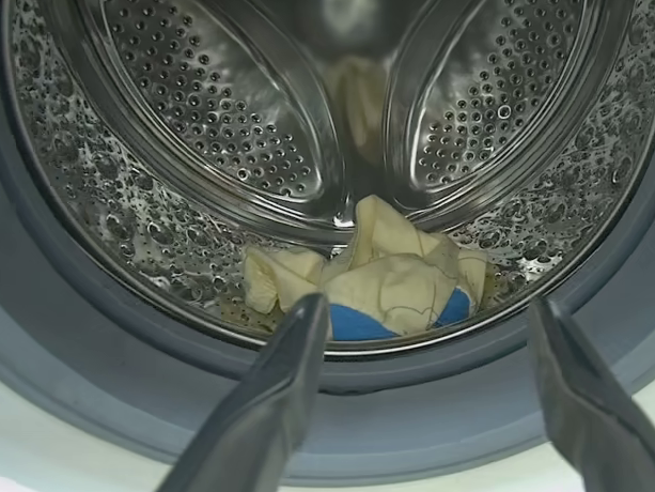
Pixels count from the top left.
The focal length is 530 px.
**the camera and point (327, 2) less than 70cm apart? Return a boolean.**
True

**the camera and point (520, 9) less than 20cm apart? Return a boolean.**
False

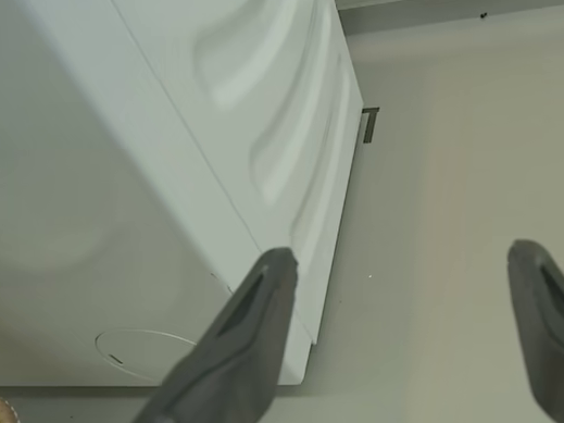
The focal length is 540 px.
**the camera and the washing machine near (89, 126) less than 13cm apart? Return a boolean.**
False

**the camera and point (455, 142) less than 100cm apart? Return a boolean.**
True

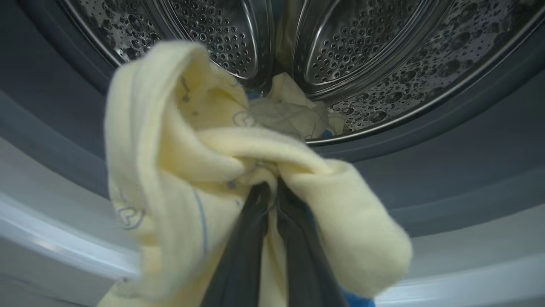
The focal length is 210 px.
**the camera and point (399, 292) less than 30cm apart? Return a boolean.**
True

**the camera and point (480, 276) less than 6.3cm apart? Return a boolean.**
False

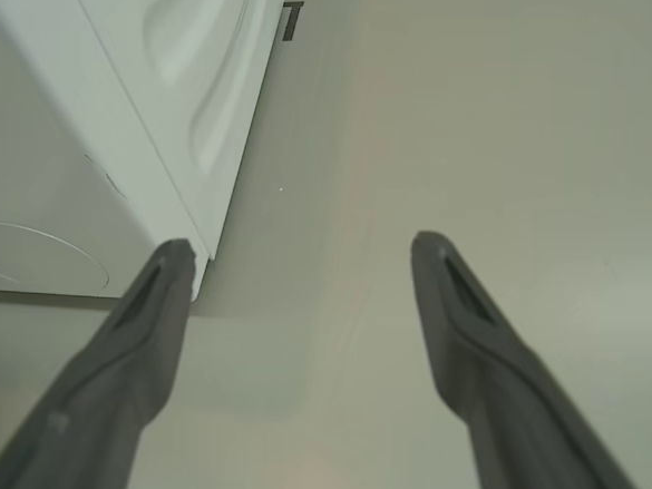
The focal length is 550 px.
**the camera and point (113, 156) less than 13cm apart? Return a boolean.**
False

**the camera and point (147, 235) less than 20cm apart? Return a boolean.**
False

